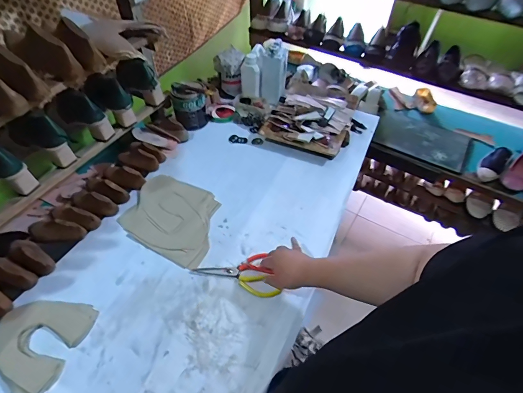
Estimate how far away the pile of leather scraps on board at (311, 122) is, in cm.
105.8
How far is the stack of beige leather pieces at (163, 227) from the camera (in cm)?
84.3
